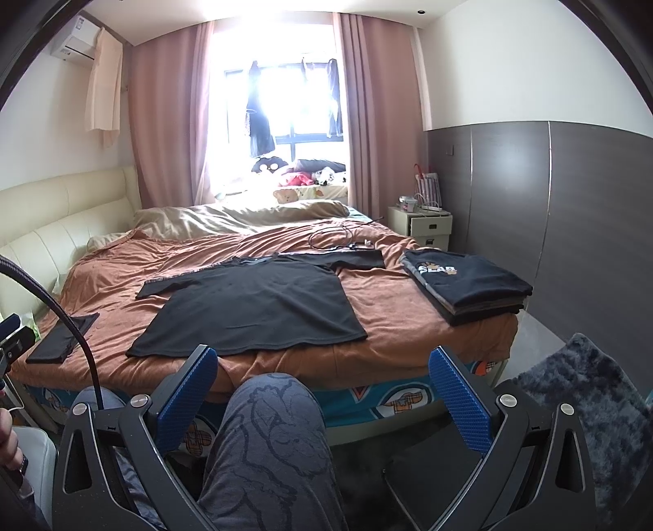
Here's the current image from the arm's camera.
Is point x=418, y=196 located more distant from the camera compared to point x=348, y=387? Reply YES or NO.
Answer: YES
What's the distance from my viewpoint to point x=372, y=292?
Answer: In camera coordinates, point x=372, y=292 has a depth of 68.0 cm.
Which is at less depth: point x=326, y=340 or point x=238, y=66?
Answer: In this photo, of point x=326, y=340 and point x=238, y=66, the one closer to the camera is point x=326, y=340.
